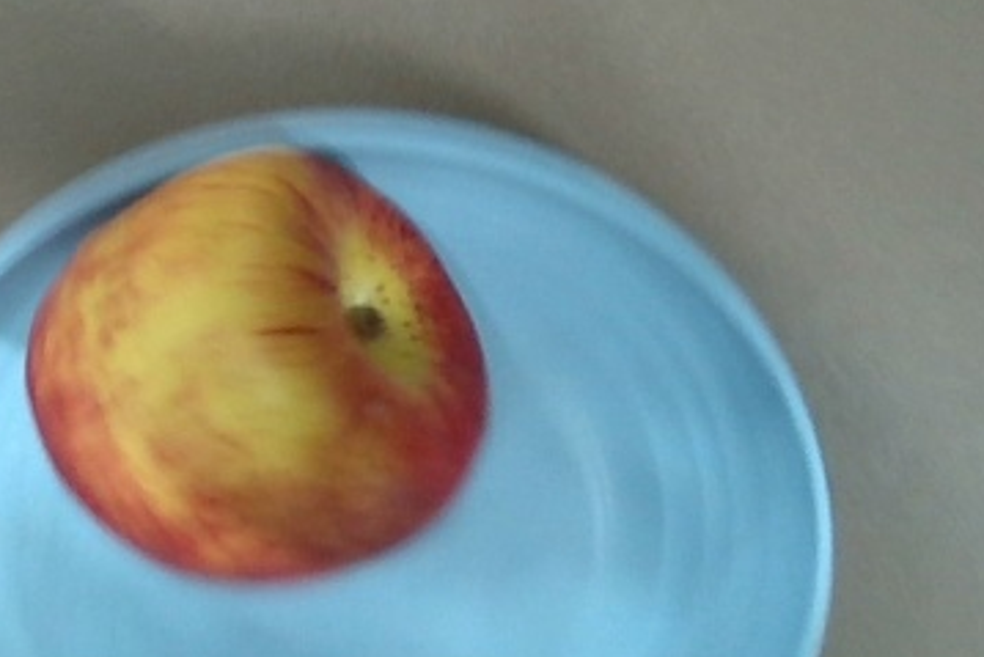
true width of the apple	6.8 cm
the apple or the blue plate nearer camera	The apple
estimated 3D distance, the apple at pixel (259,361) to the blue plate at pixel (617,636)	14.1 cm
